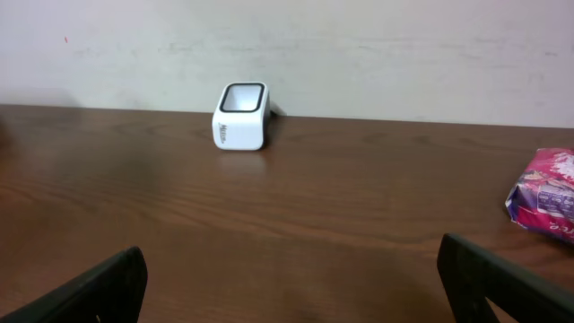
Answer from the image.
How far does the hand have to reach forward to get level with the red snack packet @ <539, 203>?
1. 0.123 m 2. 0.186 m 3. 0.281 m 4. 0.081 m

2

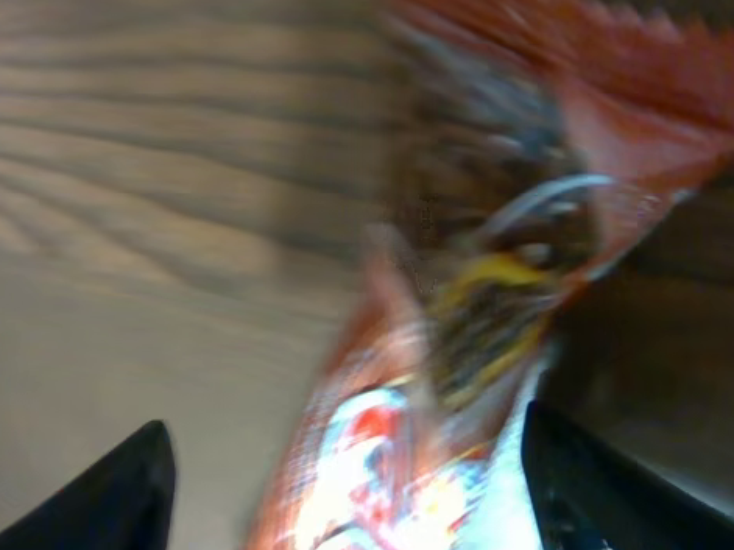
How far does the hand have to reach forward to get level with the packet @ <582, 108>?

0.008 m

